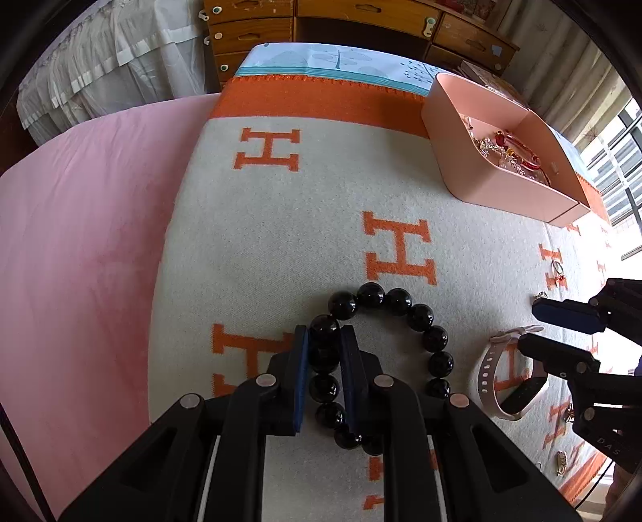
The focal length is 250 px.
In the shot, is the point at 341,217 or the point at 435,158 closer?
the point at 341,217

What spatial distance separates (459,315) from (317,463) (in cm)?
12.2

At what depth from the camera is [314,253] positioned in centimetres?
14.0

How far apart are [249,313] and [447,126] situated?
0.190 m

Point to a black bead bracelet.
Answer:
[401,317]

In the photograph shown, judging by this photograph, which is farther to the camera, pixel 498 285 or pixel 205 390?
pixel 498 285

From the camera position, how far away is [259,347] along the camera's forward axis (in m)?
0.124

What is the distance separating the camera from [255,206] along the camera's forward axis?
0.479 feet

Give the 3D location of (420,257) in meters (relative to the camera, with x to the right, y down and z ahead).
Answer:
(0.062, -0.009, 0.144)

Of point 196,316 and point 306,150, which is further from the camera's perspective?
point 306,150

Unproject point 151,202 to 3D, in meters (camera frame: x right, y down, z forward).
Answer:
(-0.239, -0.099, 0.283)

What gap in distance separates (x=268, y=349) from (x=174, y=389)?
0.063 m

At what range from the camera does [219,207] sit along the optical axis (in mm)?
145

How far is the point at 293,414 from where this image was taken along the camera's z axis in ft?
0.220

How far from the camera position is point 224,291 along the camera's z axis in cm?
13.0

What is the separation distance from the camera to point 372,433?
65mm

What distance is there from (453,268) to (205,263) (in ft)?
0.506

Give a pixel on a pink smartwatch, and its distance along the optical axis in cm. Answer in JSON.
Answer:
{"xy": [506, 386], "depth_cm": 12.2}

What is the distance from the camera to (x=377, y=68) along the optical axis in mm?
213
